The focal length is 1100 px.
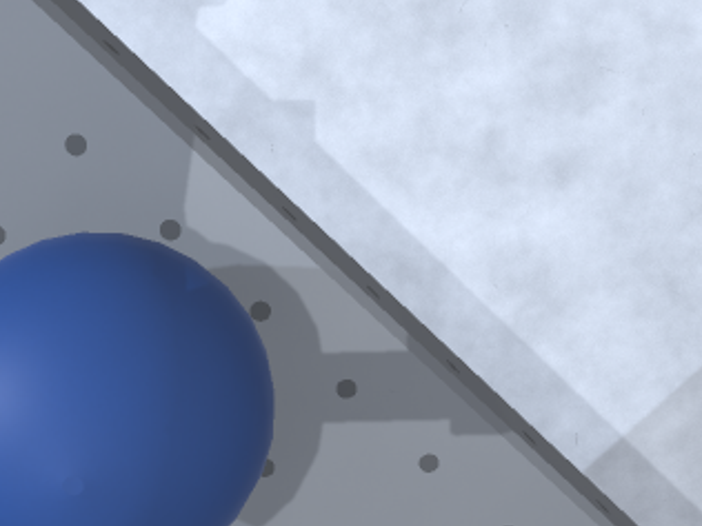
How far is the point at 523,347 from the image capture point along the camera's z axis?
35.27 inches

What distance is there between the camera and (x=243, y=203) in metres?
0.201

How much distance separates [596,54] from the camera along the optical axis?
84.1cm

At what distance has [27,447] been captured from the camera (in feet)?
0.489

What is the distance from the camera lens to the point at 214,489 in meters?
0.161

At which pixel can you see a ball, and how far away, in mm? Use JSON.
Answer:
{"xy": [96, 409], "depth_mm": 150}

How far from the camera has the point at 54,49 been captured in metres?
0.191
